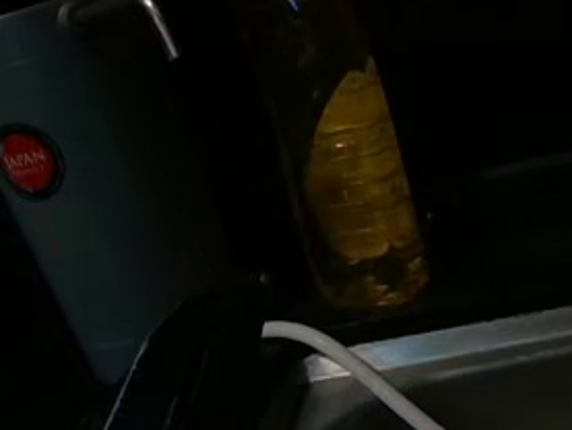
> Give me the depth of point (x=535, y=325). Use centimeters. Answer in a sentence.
It's about 52 centimeters away.
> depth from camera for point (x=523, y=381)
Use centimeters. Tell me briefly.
Looks like 51 centimeters.
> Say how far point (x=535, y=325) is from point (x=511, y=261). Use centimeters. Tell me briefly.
6 centimeters or so.
